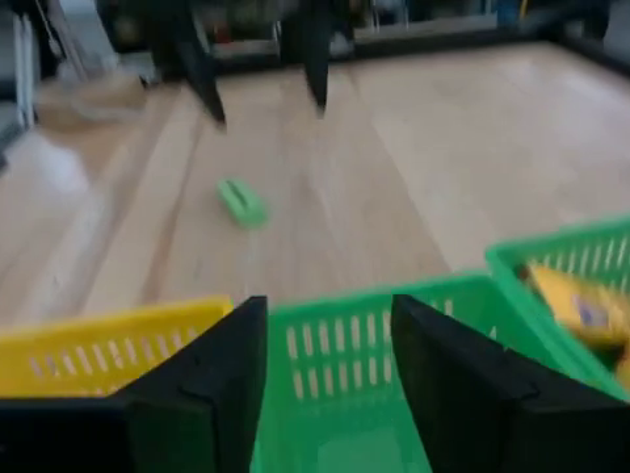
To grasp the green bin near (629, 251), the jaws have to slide right.
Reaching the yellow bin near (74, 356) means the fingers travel 10 centimetres to the left, 6 centimetres down and 6 centimetres forward.
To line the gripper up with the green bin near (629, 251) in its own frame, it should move 16 centimetres to the right and 2 centimetres down.
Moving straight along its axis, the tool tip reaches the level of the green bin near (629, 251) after 10 centimetres.
